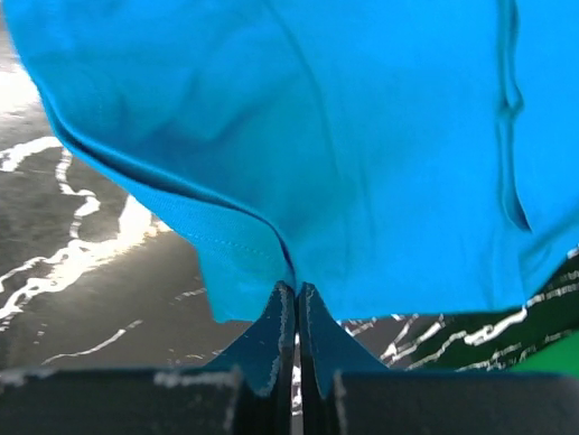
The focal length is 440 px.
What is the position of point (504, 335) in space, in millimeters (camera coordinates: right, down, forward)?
(162, 89, 321)

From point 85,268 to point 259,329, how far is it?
14.2 cm

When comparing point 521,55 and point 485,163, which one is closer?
point 521,55

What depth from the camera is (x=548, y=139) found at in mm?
244

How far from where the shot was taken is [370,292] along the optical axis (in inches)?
10.30

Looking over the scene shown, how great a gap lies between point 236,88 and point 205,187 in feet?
0.146

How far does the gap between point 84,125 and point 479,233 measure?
219mm

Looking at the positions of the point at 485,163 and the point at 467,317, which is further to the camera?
the point at 467,317

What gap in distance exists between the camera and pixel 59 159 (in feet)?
0.610

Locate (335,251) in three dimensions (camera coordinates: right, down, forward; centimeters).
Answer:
(2.5, 1.9, 23.9)

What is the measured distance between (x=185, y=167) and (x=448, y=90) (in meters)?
0.132

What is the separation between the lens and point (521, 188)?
0.251 metres

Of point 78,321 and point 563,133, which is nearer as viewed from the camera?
point 78,321

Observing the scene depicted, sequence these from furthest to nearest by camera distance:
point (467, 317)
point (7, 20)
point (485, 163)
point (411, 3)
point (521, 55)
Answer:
point (467, 317) → point (485, 163) → point (521, 55) → point (411, 3) → point (7, 20)

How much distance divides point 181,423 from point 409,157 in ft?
0.698

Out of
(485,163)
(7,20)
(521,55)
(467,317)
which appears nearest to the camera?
(7,20)

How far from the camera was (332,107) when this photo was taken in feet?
0.670

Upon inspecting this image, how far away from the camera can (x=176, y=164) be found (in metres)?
0.195

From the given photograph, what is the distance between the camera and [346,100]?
20.5 centimetres

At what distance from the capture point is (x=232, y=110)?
0.631ft

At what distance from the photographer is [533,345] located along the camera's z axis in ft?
1.105

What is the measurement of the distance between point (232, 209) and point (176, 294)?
0.235 feet

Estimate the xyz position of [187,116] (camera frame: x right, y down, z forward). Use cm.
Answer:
(-4.3, -4.3, 18.8)
